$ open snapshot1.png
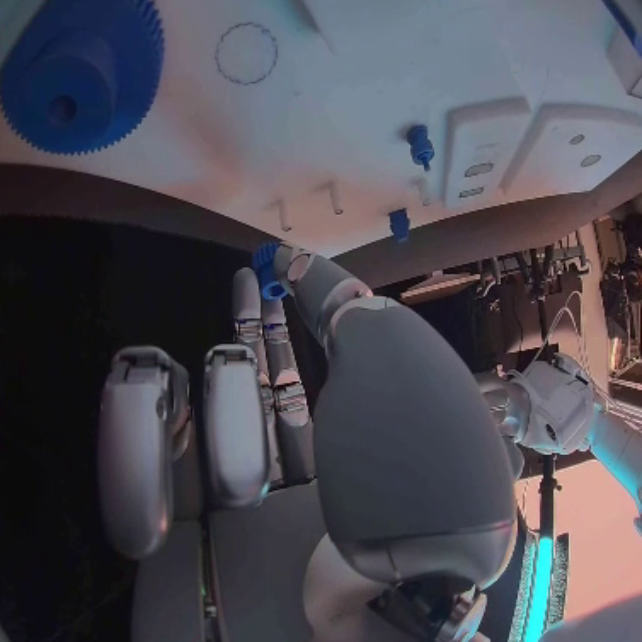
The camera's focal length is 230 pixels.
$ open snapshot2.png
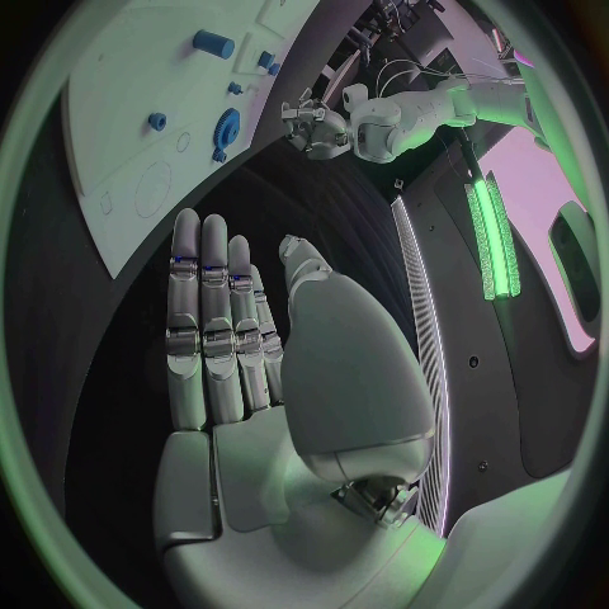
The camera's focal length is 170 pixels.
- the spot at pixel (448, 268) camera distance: 133.9 cm
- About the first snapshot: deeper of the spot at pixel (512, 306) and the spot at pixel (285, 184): the spot at pixel (512, 306)
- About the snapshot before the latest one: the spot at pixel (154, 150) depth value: 8.7 cm
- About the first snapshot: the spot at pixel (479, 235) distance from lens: 34.1 cm
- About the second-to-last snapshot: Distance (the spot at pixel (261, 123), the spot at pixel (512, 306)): 161.1 cm
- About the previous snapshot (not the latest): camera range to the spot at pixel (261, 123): 9.8 cm
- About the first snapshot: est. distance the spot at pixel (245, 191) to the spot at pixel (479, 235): 38.5 cm
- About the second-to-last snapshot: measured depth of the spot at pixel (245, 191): 14.7 cm
